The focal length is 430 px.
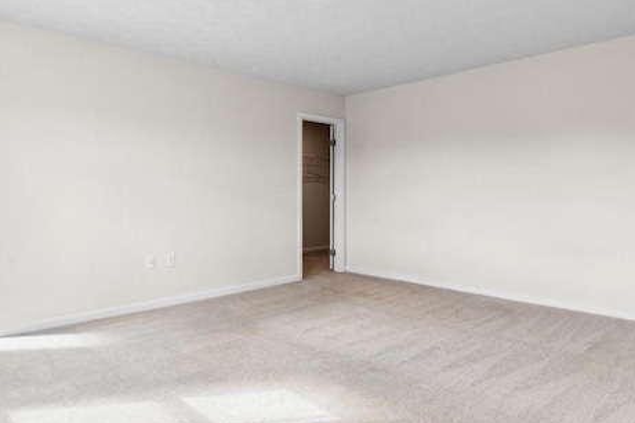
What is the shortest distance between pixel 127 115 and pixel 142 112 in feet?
0.50

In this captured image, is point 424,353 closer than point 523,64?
Yes

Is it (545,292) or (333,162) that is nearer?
(545,292)

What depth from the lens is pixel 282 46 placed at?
3.89 metres

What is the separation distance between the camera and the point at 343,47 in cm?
395

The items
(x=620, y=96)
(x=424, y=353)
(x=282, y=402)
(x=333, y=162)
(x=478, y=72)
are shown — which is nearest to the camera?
(x=282, y=402)

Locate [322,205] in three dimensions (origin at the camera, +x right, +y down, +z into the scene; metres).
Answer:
(0.08, -0.13, 8.08)

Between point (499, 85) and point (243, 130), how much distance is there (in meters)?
2.82

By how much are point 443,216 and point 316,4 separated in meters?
2.97

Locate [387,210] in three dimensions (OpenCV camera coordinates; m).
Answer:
(0.91, -0.02, 5.66)

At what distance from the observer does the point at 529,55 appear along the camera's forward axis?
4.27 meters

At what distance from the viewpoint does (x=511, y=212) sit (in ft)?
14.9

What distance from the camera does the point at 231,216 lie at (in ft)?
15.7

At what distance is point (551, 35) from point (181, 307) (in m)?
4.18

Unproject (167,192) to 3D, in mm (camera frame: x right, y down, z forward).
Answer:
(-1496, -190, 4251)

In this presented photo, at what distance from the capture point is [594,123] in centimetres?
398

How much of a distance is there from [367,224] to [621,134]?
299cm

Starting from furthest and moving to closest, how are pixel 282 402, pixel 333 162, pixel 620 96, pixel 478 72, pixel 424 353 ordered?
pixel 333 162
pixel 478 72
pixel 620 96
pixel 424 353
pixel 282 402

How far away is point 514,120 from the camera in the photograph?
449cm

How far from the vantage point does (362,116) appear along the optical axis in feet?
19.2

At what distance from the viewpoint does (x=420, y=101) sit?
207 inches

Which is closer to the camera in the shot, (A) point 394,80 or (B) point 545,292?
(B) point 545,292

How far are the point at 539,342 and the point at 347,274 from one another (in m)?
2.87
